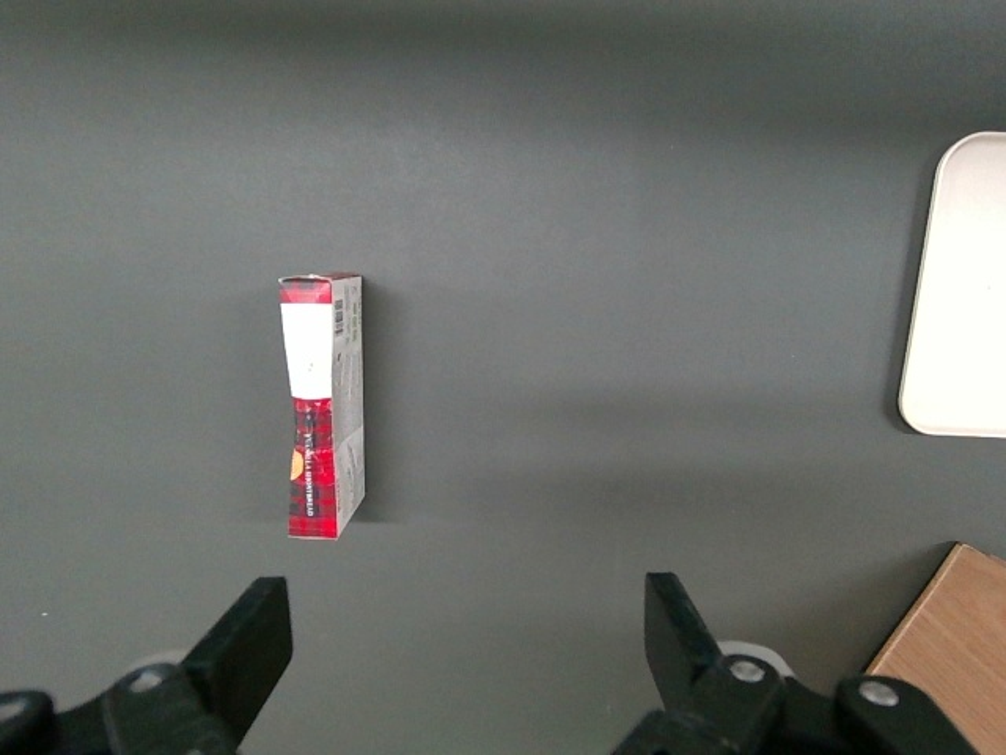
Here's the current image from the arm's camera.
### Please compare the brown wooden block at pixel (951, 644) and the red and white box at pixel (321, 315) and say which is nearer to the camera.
Closer: the red and white box

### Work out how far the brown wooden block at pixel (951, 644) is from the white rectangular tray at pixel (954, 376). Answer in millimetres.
I'd say 239 millimetres.

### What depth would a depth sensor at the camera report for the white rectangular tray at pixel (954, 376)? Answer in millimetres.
546 millimetres.

